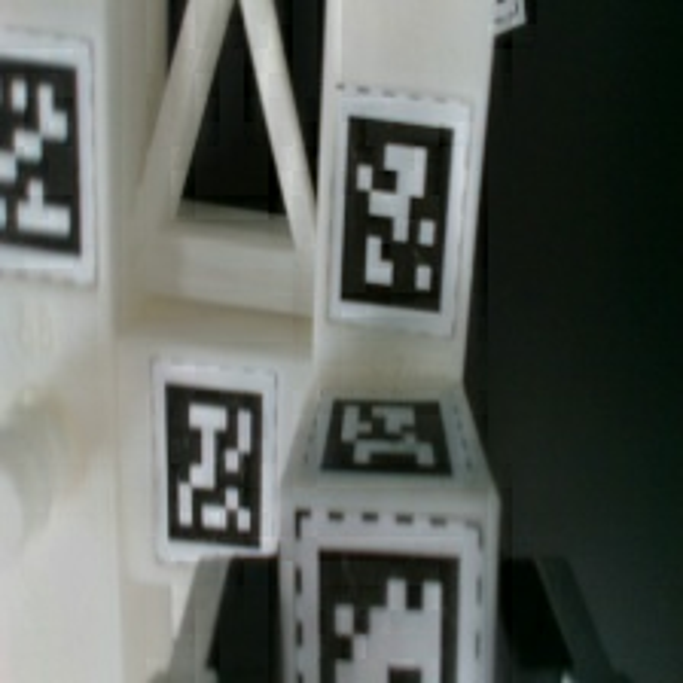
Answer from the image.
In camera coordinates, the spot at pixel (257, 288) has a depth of 101 mm.
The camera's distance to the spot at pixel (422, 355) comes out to 94 mm.
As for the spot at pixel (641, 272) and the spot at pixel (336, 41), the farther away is the spot at pixel (641, 272).
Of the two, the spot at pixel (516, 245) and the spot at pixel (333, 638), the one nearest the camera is the spot at pixel (333, 638).
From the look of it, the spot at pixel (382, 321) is 93 mm from the camera.
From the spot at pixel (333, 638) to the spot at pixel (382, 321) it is 38 mm.
